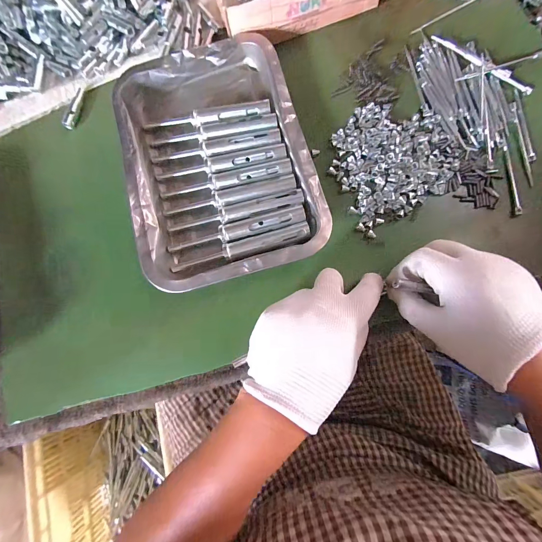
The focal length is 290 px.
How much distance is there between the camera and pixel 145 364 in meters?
0.44

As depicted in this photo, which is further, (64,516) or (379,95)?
(64,516)

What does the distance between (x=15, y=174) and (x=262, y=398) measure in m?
0.40

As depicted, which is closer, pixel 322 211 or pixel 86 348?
pixel 322 211

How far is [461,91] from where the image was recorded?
0.30 m

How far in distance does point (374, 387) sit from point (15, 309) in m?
0.44

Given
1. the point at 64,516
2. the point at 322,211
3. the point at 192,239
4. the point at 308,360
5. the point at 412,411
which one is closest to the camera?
the point at 308,360

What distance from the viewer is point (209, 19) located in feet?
1.15

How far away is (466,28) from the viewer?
31.6 centimetres

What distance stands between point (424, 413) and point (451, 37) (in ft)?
1.45

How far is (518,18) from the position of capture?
1.024ft

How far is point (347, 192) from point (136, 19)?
346 mm

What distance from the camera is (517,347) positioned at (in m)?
0.18

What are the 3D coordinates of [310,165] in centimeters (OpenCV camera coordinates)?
(3.9, -10.6, 28.7)

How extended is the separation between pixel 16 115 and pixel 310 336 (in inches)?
17.75

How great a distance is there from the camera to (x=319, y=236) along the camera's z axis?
10.75 inches

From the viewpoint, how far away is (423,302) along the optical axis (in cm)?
23.0

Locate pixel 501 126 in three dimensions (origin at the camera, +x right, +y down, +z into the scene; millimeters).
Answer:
(234, -147, 292)

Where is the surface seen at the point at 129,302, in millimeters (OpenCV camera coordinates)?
(-213, 48, 433)

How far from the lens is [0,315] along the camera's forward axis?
320 millimetres

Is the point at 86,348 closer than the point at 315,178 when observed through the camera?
No

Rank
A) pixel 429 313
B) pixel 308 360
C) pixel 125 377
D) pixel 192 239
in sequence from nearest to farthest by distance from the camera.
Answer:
pixel 308 360
pixel 429 313
pixel 192 239
pixel 125 377

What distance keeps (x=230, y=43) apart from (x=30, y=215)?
307 millimetres
